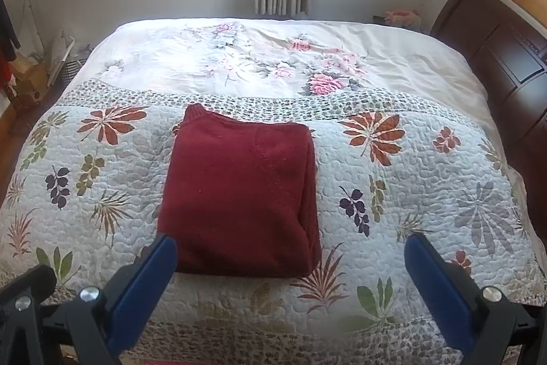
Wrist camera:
Can I get the width of the dark red knitted garment?

239 millimeters.

What is the depth value of the dark red knitted garment?

389 millimeters.

